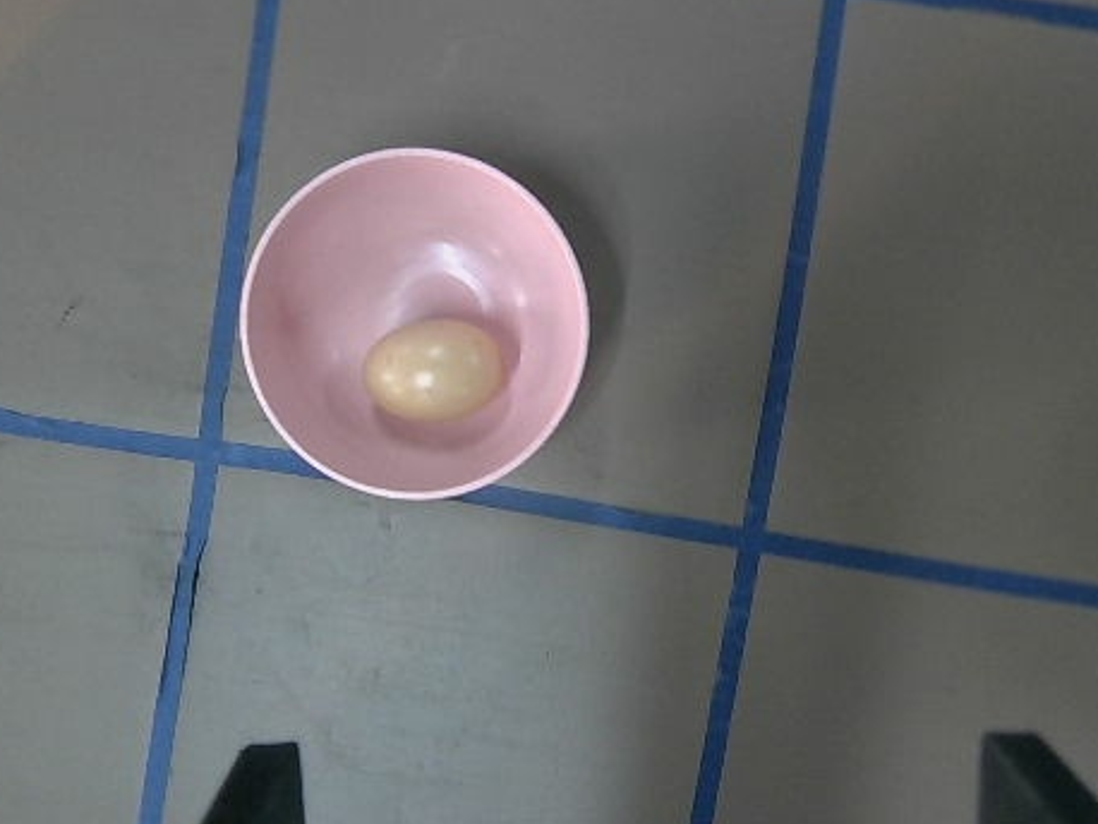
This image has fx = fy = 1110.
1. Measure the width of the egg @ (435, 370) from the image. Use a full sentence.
The estimated width of the egg @ (435, 370) is 57mm.
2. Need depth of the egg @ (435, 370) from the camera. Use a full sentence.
The egg @ (435, 370) appears at a camera distance of 450mm.
